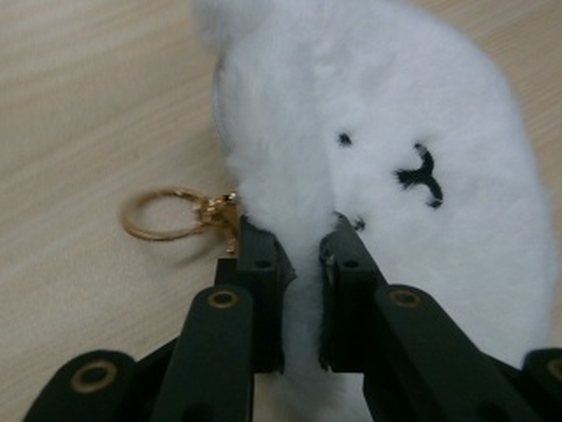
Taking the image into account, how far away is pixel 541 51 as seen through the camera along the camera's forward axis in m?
0.185

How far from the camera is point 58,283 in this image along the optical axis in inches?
4.76

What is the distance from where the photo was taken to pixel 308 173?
0.330 ft

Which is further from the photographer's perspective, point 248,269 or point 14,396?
point 14,396

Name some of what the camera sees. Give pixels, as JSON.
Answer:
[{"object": "gold ring", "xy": [160, 215]}]

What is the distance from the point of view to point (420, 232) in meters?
0.126

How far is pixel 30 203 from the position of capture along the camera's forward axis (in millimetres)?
127

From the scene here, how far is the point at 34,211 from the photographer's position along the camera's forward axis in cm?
12.7

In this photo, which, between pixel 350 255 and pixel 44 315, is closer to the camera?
pixel 350 255

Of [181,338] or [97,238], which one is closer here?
[181,338]

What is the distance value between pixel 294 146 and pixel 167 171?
5.9 cm

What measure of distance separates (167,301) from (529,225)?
4.85 inches

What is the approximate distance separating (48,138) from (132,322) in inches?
2.96

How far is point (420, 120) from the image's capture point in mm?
142

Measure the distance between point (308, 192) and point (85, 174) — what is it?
86 millimetres

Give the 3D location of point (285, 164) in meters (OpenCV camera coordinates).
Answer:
(0.001, -0.012, 0.100)

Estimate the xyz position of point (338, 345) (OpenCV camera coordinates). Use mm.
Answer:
(12, 28, 80)

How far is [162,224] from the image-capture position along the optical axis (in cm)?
13.2
